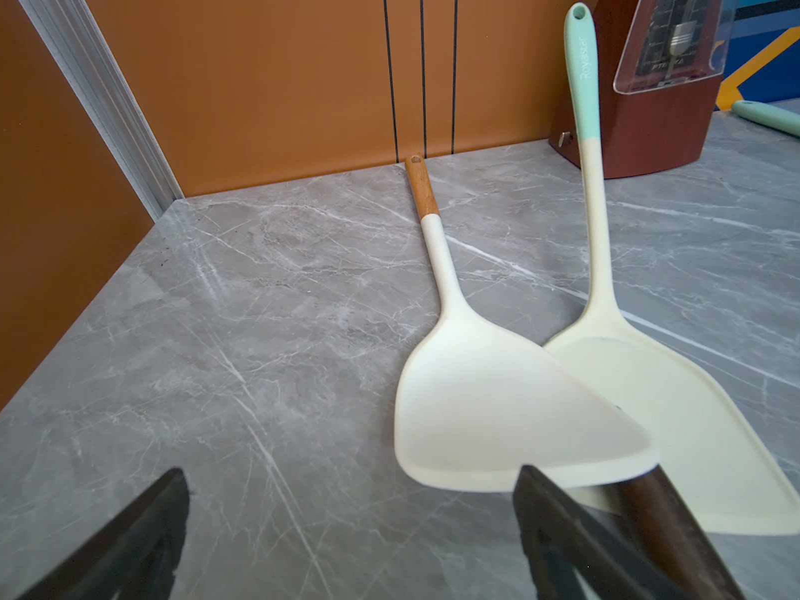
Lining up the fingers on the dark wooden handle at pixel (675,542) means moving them 4.4 in right and 1.4 in down.
